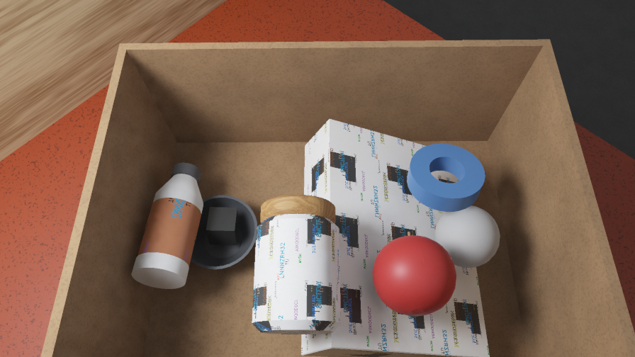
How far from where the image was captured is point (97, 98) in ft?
2.042

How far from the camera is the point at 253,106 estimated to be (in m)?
0.517

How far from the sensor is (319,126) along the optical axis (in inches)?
21.74

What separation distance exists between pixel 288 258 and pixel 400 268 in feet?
0.280

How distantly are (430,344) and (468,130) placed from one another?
0.881ft

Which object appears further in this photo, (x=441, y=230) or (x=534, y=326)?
(x=534, y=326)

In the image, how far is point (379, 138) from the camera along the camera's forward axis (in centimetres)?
47.1

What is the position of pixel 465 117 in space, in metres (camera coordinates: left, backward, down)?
(-0.169, -0.535, -0.069)

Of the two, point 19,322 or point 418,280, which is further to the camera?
point 19,322

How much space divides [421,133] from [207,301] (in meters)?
0.311

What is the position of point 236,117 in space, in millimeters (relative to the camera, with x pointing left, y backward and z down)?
(92, -536, -70)

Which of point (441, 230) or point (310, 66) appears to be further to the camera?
point (310, 66)

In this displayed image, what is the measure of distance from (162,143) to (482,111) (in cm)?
36.2

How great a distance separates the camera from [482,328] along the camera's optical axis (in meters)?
0.430

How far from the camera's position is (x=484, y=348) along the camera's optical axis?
0.422m

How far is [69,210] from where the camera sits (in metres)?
0.550

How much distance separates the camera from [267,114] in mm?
530
